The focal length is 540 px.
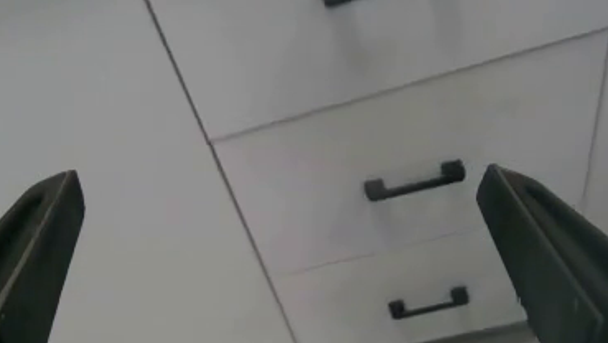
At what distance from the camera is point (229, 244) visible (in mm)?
594

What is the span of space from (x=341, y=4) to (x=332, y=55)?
5.1cm

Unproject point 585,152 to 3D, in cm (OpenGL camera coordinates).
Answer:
(28.5, 1.8, -58.4)

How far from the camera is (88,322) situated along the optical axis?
0.647m

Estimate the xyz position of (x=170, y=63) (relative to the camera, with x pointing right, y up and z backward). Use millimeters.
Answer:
(-111, 89, -443)

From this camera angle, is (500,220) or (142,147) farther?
(142,147)

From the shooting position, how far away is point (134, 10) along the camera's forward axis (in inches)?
16.17

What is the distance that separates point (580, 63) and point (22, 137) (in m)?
0.503

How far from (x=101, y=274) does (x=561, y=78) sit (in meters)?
0.511

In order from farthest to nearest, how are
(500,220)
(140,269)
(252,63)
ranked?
(140,269), (252,63), (500,220)

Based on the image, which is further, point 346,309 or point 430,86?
point 346,309

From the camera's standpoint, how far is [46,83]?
1.429 ft

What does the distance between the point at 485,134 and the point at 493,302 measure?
0.964 feet

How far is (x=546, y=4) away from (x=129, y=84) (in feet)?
1.144

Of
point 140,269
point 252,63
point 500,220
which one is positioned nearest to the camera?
point 500,220

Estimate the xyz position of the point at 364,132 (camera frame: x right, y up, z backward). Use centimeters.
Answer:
(5.6, 3.6, -52.4)

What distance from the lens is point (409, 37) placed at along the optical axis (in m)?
0.467

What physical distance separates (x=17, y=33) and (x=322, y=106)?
260mm

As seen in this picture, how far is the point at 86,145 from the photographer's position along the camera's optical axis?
0.481m

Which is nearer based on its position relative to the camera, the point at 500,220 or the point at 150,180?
the point at 500,220

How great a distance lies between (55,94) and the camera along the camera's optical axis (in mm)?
443

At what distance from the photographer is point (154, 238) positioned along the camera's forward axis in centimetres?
56.9

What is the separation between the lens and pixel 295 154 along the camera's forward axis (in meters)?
0.526
